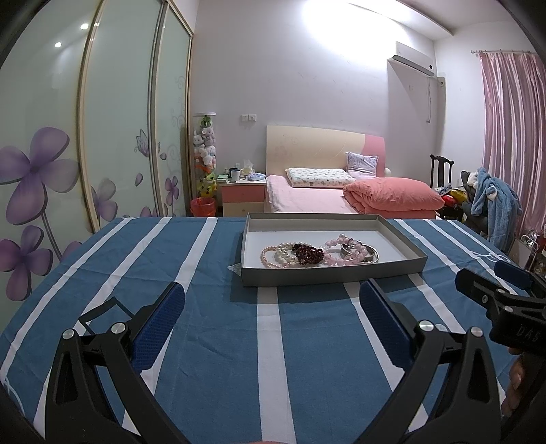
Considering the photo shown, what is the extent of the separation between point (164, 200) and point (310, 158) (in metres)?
1.562

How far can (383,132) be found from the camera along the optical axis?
2.236 meters

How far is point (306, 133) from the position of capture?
7.062 feet

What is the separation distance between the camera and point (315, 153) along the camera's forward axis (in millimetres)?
2230

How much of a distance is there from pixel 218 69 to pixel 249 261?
235.8 centimetres

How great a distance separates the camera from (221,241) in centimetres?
41.1

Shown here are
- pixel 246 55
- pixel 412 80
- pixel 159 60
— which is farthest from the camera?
pixel 412 80

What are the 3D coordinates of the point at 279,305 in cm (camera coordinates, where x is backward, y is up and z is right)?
(-26.1, -10.9, 0.9)

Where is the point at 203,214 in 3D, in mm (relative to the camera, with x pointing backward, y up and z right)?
(-1985, 67, -670)

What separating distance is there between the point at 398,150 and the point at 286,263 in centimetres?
278.5

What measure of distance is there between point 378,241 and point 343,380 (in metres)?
0.334

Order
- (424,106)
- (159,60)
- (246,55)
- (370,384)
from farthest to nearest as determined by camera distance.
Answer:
(424,106), (246,55), (159,60), (370,384)

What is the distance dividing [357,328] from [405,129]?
2968 millimetres

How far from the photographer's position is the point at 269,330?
0.221m

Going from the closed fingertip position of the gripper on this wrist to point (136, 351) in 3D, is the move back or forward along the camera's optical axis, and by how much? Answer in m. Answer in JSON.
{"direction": "back", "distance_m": 0.079}

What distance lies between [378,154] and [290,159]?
1111 mm

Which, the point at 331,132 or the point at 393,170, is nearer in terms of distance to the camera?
the point at 331,132

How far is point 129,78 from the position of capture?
838mm

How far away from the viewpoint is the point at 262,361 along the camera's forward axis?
18.1cm

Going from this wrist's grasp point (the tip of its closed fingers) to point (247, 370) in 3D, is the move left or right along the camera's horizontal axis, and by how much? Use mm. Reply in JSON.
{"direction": "left", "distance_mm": 24}

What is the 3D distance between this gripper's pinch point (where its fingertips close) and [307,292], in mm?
173

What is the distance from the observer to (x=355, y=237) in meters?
0.438

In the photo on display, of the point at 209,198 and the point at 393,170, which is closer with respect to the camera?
the point at 209,198

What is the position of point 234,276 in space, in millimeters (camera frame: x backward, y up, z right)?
(-314, -84, -57)

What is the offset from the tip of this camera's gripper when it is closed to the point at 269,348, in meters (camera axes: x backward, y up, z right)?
(-0.067, -0.101, -0.003)

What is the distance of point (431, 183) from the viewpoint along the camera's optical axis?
82.76 inches

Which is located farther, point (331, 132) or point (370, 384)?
point (331, 132)
